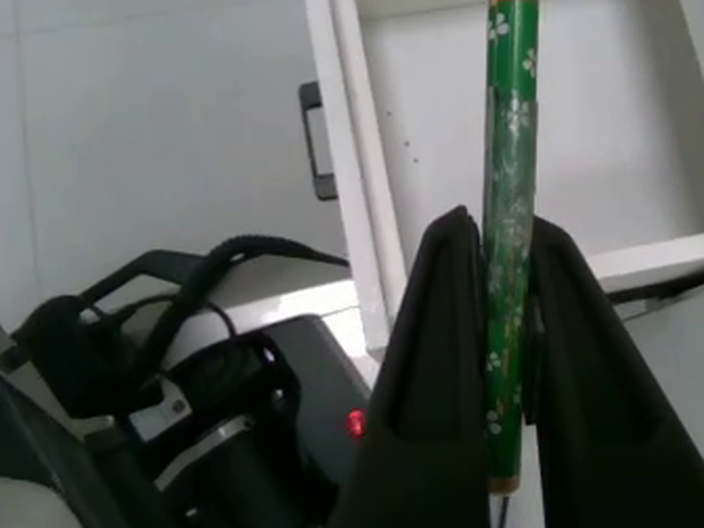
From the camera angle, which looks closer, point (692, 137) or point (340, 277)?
point (692, 137)

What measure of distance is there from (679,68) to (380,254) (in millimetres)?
377

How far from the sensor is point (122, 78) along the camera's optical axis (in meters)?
1.101

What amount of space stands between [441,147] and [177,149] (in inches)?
21.78

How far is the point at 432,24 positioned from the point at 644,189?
0.855ft

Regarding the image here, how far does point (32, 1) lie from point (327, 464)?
0.891 metres

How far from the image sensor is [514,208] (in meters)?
0.103

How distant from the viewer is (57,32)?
44.46 inches

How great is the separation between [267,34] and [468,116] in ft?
1.766

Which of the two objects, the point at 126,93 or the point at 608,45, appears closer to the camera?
the point at 608,45

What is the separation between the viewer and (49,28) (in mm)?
1133

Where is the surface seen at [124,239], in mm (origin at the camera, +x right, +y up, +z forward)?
(-332, 35, 1060)

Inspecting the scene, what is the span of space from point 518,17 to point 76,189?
3.538 ft

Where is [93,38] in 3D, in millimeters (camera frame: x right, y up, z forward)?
(-400, 352, 1119)

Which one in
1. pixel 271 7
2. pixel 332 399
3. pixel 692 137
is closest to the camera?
pixel 692 137

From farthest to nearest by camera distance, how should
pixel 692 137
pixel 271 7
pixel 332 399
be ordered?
pixel 271 7 > pixel 332 399 > pixel 692 137

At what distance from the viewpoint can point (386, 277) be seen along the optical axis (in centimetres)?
47.0

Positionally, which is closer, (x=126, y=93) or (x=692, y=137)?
(x=692, y=137)

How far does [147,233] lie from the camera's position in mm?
1057

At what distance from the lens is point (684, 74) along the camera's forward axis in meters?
0.620

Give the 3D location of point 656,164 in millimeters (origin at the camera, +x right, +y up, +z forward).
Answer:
(287, 94, 613)

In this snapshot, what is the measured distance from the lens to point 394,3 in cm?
64.3

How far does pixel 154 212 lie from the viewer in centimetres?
106.0
